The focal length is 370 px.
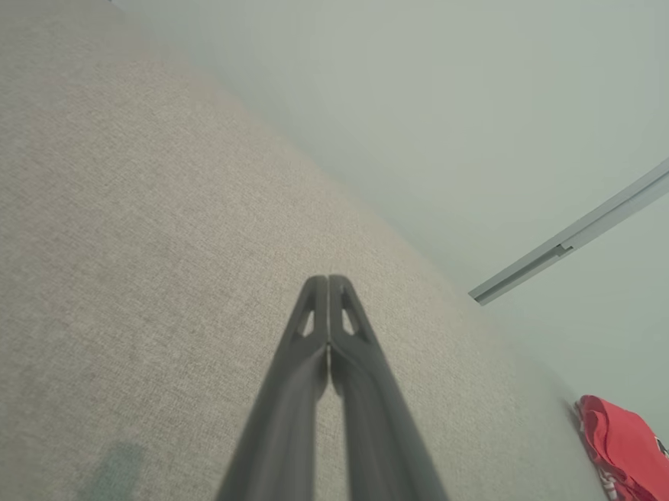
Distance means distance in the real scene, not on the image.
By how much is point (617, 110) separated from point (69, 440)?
0.880m

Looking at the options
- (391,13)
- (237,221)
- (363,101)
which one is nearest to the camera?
(237,221)

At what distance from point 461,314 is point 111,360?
39.1 cm

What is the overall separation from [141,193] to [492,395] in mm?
358

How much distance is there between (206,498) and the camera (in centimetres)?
15.1

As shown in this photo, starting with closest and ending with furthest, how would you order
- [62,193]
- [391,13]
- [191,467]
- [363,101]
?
[191,467] → [62,193] → [391,13] → [363,101]

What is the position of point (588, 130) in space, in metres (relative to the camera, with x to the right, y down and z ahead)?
(0.477, -0.226, 0.696)

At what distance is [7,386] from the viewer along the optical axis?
130 mm

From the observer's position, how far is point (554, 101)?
67.4 cm

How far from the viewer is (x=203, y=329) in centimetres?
19.4

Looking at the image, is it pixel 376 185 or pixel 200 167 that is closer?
pixel 200 167

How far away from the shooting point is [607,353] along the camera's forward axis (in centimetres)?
97.8

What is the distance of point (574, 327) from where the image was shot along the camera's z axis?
37.60 inches

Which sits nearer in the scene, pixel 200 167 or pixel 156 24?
pixel 200 167

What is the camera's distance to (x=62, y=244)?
0.562 ft

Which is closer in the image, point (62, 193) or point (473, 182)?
point (62, 193)

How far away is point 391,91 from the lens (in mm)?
685

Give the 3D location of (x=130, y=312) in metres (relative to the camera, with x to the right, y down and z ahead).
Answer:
(-0.096, 0.029, 0.174)

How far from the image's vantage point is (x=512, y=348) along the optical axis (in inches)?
20.12

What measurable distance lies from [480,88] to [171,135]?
0.584 meters

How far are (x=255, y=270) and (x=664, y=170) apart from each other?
0.876 m

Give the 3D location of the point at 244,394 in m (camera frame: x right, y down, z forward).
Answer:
(-0.046, 0.074, 0.189)

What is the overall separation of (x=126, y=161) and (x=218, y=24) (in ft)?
1.767
